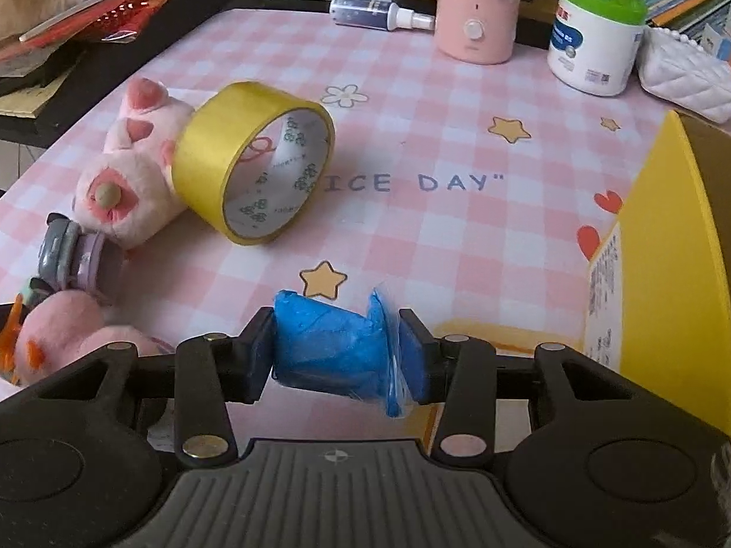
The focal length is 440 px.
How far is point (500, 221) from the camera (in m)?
0.266
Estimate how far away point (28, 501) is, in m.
0.037
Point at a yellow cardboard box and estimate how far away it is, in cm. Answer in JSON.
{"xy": [703, 302], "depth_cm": 9.5}
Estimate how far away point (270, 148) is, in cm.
31.8
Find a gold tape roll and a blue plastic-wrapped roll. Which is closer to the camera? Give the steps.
Gold tape roll: at (249, 199), depth: about 28.2 cm
Blue plastic-wrapped roll: at (331, 350), depth: about 12.2 cm
Comparison: 12.2 < 28.2
Answer: blue plastic-wrapped roll
